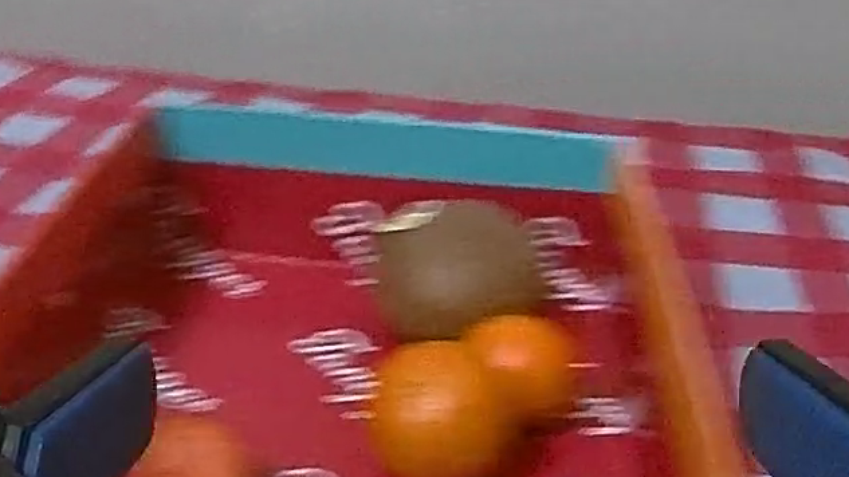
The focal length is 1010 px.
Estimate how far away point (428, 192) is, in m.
0.338
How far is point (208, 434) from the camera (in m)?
0.220
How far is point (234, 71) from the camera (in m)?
0.571
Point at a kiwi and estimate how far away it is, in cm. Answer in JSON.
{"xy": [455, 263], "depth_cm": 28.7}
